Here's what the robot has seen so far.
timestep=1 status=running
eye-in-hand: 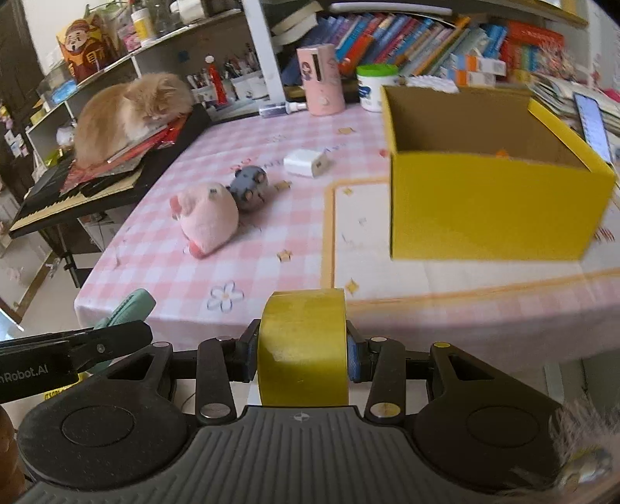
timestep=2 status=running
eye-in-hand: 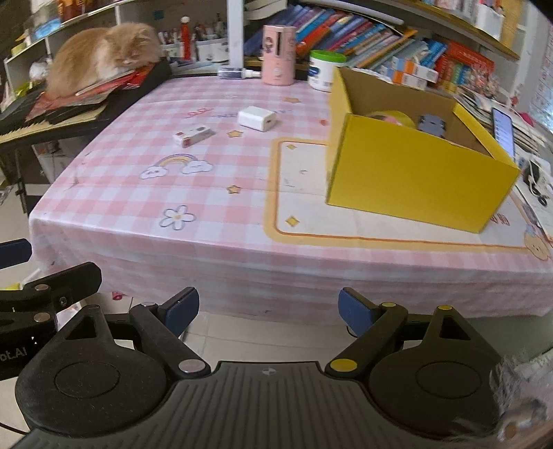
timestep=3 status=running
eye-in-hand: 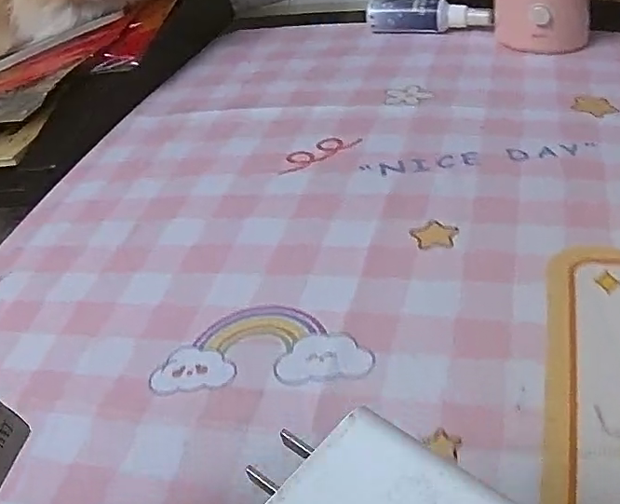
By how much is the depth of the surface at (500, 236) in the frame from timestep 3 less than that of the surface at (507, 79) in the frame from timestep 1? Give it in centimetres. 16.8 centimeters
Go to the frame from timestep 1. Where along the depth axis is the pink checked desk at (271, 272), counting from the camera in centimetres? 30.6 centimeters
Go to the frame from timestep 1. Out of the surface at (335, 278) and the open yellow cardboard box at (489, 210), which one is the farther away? The surface at (335, 278)
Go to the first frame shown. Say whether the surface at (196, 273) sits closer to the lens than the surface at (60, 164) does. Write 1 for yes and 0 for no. 1
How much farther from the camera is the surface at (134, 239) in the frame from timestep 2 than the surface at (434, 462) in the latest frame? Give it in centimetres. 14.2 centimeters
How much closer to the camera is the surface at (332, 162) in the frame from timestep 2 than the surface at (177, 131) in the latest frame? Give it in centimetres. 27.8 centimeters
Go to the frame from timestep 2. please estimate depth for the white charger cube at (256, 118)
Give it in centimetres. 40.2 centimeters
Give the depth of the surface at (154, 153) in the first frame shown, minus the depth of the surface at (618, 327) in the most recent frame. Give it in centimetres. 28.4 centimeters
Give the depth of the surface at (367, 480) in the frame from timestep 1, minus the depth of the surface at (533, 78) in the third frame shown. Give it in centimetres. -49.9 centimeters
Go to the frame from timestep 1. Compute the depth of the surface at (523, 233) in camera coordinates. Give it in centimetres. 21.6 centimeters
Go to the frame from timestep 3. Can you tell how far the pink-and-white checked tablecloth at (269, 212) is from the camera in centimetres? 42.9 centimeters
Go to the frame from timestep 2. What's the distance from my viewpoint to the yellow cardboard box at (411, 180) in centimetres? 24.9 centimeters
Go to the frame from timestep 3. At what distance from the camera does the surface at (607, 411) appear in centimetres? 26.6 centimeters
